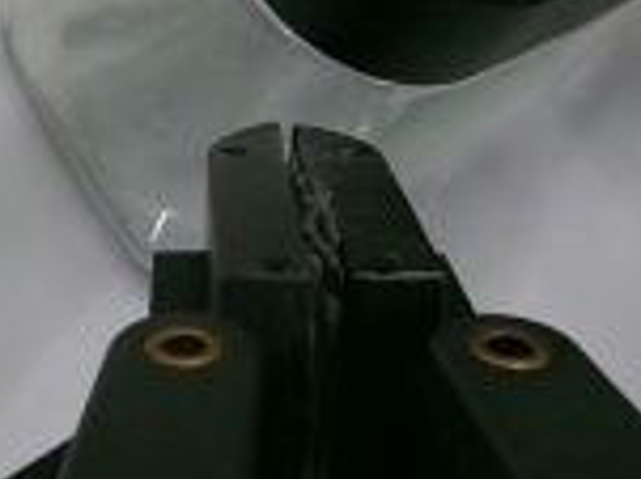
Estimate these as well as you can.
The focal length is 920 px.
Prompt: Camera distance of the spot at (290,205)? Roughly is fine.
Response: About 9 centimeters.

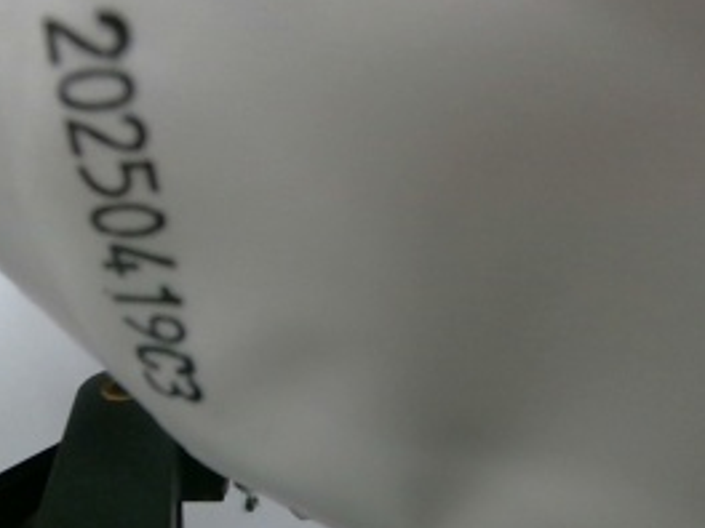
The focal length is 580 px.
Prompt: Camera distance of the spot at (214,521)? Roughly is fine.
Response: About 17 centimeters.

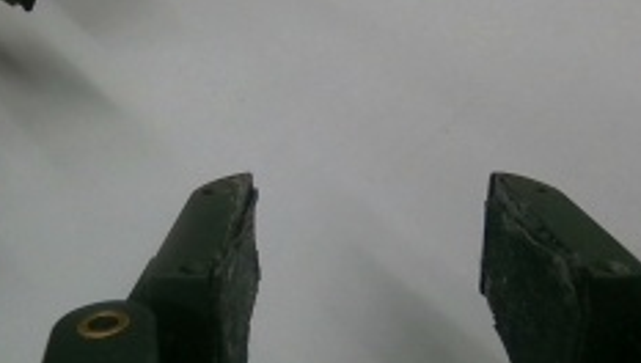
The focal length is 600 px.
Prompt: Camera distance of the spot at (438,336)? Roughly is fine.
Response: About 13 centimeters.

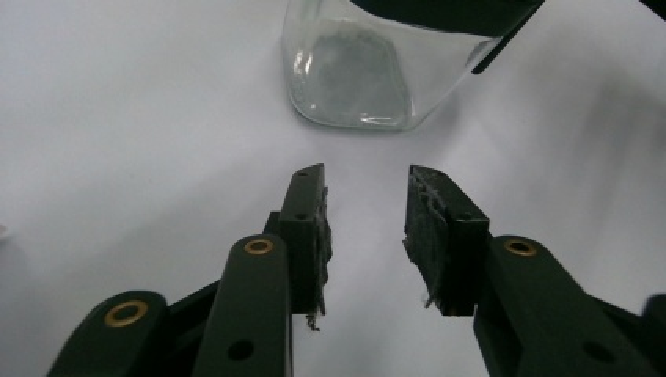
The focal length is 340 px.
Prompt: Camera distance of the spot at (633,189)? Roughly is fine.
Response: About 22 centimeters.

